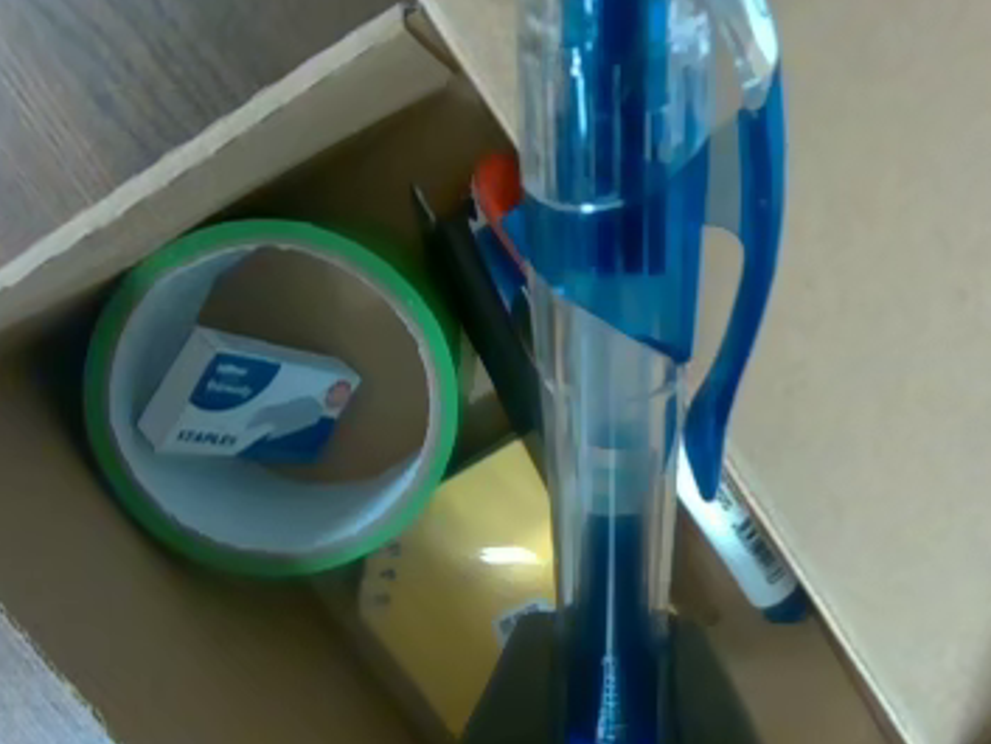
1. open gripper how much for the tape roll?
8.9 centimetres.
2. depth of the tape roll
22.2 centimetres.
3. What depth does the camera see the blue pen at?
7.1 centimetres.
